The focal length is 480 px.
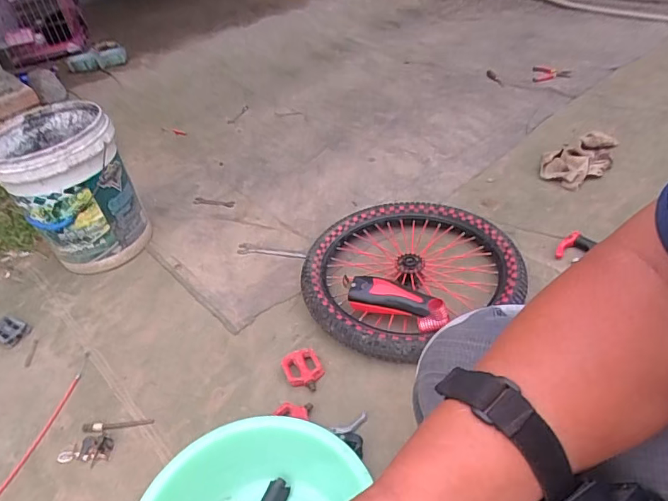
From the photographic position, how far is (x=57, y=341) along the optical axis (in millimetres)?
1119

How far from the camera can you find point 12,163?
106.7cm

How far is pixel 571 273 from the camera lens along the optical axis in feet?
0.964

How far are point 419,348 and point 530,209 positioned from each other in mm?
537

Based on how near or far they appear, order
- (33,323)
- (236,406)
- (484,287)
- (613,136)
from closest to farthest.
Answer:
(236,406) → (484,287) → (33,323) → (613,136)

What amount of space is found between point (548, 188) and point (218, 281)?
2.897 feet

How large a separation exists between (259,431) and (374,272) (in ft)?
1.623

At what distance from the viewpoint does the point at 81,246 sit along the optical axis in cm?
124.6

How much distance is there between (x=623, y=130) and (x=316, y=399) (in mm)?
1108

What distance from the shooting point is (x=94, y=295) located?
1237 millimetres

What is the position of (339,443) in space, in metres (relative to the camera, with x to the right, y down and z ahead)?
(0.009, 0.283, 0.694)

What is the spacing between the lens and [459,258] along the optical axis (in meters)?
1.094

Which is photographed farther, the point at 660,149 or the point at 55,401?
the point at 660,149

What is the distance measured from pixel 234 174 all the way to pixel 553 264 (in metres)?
1.040

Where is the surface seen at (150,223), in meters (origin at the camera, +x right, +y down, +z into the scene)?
(-0.559, -0.080, 1.462)

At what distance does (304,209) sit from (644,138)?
3.041 feet

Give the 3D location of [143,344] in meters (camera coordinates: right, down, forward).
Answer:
(-0.433, 0.215, 1.080)

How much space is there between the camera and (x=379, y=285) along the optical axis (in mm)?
1001

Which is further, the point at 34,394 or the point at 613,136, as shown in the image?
the point at 613,136

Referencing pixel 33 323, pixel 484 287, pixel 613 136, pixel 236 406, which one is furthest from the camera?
pixel 613 136

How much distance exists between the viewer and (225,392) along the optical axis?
95.0 centimetres

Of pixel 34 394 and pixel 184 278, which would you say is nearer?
pixel 34 394

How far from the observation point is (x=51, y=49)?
2411 millimetres
